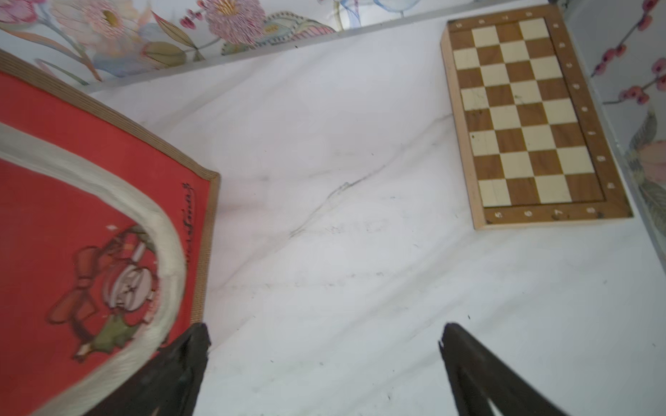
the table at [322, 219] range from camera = 294 millimeters
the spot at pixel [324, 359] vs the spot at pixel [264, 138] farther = the spot at pixel [264, 138]
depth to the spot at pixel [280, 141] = 327 millimeters
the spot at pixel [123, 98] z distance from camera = 381 millimeters
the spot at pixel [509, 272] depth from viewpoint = 256 millimeters
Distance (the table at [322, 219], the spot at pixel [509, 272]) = 204 millimeters
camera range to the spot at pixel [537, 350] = 238 millimeters
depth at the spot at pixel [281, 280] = 282 millimeters
